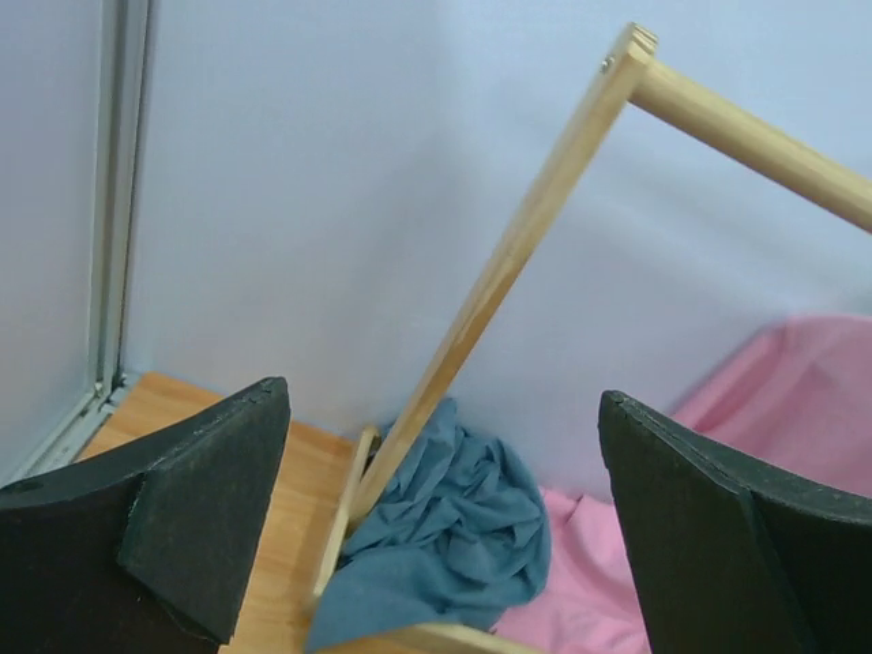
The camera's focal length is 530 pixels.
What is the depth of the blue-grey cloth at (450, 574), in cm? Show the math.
Real size ≈ 18.0 cm
Edge pixels: (367, 517), (503, 610)
Size in pixels = √((503 - 367)² + (610 - 517)²) = 165 px
Depth = focal length · real size / size in pixels = 530 · 18.0 / 165 = 57.8 cm
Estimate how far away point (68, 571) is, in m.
0.065
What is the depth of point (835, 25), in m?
0.407
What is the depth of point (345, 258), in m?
0.569
